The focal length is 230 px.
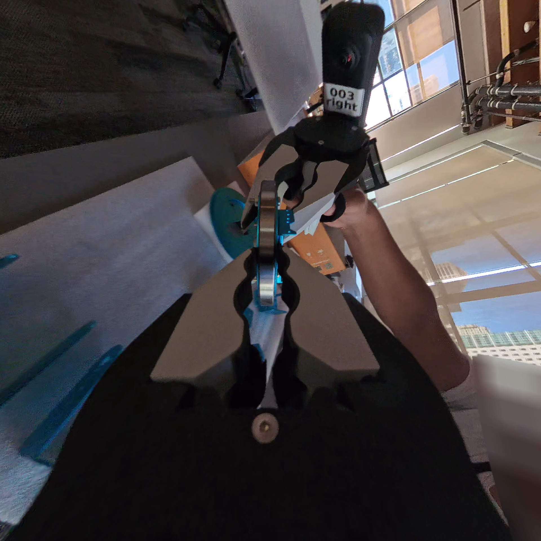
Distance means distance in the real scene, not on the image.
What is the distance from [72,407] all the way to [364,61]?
0.31 metres

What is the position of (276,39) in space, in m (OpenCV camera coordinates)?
(0.007, -0.281, 0.276)

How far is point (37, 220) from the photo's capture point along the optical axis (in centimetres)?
15.3

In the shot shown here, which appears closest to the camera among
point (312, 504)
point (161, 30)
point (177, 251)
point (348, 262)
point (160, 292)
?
point (312, 504)

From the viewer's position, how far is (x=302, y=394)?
0.821 ft

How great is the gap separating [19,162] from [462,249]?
3529 mm

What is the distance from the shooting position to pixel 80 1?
106.0 cm

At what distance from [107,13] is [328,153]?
1791 mm

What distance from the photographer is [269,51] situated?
0.28 m

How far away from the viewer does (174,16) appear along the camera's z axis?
166.0 cm

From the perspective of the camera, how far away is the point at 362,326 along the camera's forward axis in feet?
0.26

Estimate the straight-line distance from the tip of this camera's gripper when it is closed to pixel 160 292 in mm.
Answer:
123

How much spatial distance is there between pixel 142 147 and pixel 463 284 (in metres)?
3.06

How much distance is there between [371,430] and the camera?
0.05 metres

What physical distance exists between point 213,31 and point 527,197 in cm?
383.6

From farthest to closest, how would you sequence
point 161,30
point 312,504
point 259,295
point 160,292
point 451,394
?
1. point 161,30
2. point 451,394
3. point 160,292
4. point 259,295
5. point 312,504

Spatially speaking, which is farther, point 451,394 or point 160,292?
point 451,394

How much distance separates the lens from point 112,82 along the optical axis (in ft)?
3.59

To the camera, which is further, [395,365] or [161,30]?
[161,30]

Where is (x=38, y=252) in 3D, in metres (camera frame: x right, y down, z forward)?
(-0.152, -0.012, 0.149)

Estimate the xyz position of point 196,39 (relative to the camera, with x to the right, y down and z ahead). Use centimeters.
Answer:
(-60.1, -186.7, 183.8)

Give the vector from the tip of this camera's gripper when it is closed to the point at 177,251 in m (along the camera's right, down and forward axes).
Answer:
(-0.098, -0.006, 0.087)

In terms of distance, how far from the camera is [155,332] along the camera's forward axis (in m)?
0.08

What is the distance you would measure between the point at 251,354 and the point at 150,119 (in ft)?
4.84

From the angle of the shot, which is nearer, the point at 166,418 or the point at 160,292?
the point at 166,418

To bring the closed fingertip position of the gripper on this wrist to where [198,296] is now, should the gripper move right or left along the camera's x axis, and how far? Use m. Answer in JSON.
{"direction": "left", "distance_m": 0.030}

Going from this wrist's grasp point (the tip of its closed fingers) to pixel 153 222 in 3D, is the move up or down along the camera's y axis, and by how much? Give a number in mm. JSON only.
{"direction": "up", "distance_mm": 33}
